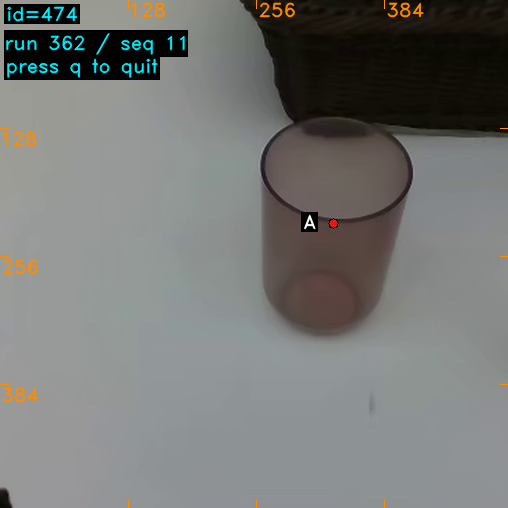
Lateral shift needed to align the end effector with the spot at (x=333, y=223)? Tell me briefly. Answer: Around 0.039 m to the right.
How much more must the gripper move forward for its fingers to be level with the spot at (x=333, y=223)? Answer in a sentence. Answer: It's 0.221 m.
